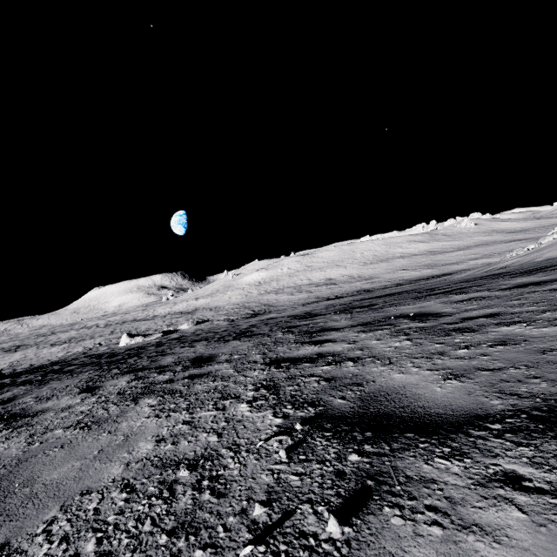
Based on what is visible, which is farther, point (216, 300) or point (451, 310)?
point (216, 300)

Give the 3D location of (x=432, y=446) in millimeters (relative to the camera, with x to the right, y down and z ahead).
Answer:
(736, 807, 1335)

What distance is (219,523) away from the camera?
1149 millimetres

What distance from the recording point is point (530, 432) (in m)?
1.29

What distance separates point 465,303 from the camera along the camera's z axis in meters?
5.21

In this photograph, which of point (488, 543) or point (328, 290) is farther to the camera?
point (328, 290)

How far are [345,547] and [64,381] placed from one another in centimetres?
818

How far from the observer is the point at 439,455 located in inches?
49.8

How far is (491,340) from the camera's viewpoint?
2.73 metres

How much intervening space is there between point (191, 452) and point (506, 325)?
137 inches

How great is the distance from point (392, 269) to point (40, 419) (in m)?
50.7

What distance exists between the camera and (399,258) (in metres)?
57.6

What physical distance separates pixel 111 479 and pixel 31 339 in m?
93.5

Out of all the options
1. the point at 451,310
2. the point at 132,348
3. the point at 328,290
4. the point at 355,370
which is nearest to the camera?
the point at 355,370

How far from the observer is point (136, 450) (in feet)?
6.64

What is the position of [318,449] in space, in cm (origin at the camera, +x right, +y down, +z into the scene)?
(22, 94, 152)

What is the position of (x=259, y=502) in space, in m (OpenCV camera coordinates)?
(-0.08, 0.98, 1.22)

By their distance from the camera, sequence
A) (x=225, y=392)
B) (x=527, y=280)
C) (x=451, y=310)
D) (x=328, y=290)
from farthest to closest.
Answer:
(x=328, y=290), (x=527, y=280), (x=451, y=310), (x=225, y=392)

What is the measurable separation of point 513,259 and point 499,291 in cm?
879

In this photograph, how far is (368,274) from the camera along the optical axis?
49344mm

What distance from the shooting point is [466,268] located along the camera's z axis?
33.2 meters

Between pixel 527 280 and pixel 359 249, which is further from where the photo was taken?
pixel 359 249

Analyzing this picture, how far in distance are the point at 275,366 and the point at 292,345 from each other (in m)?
1.25
